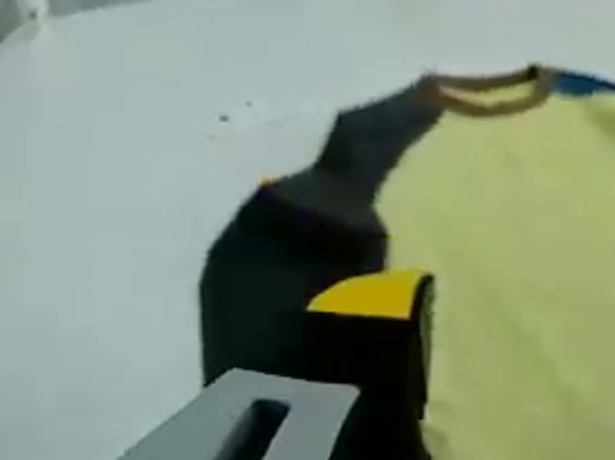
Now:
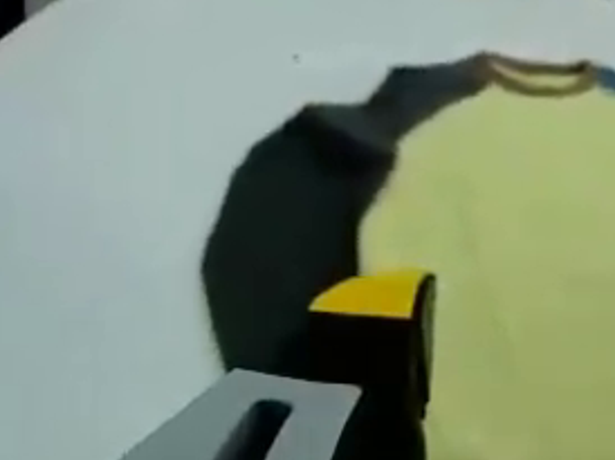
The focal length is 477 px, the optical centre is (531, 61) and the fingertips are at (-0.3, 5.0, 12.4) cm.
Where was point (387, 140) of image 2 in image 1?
[362, 205]
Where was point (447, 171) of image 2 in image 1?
[427, 218]
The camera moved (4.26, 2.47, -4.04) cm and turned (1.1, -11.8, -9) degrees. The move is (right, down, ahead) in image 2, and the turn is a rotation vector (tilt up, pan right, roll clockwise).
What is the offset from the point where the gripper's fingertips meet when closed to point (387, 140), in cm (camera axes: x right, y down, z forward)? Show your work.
Same point in image 1: (362, 205)
Lens distortion: too large to triangulate
Depth by eye ≈ 33.6 cm
Right of the camera ≈ -10.6 cm
Down from the camera ≈ 5.8 cm
Offset = (right, down, depth) - fingertips = (-10.6, 5.8, 33.6) - (-0.3, 5.0, 12.4) = (-10.3, 0.8, 21.2) cm
Is that point where the fingertips would close? no
